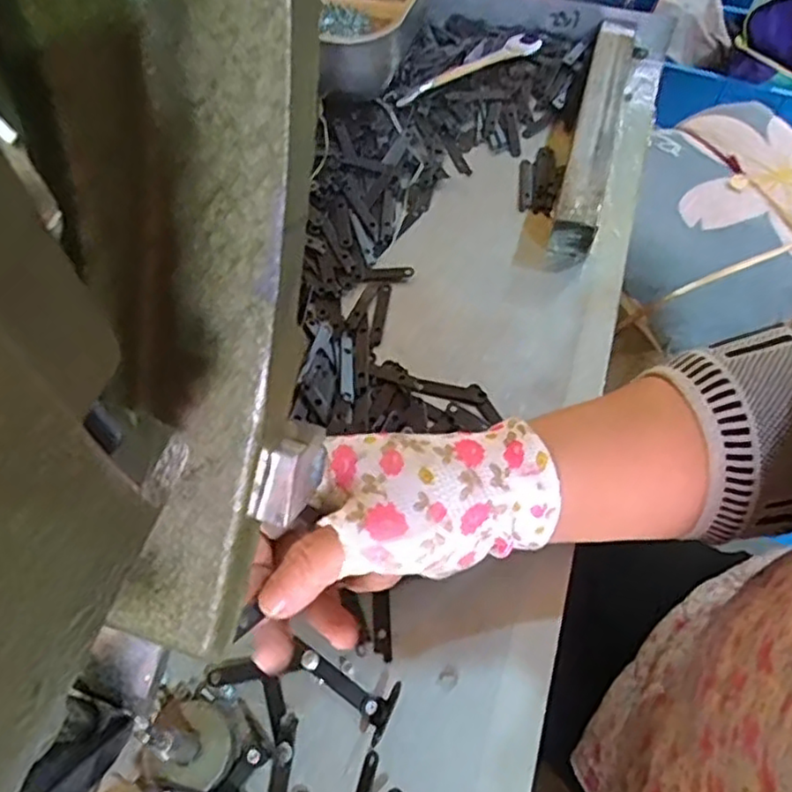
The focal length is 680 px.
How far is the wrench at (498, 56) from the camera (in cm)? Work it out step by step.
Opposite edges: (396, 102), (542, 42)
Physical size across the view ~ 13.0 cm
Size in pixels = sqrt((542 - 396)**2 + (102 - 42)**2) = 158 px
Distance from the camera = focal length * physical size / size in pixels = 680 * 13.0 / 158 = 55.9 cm
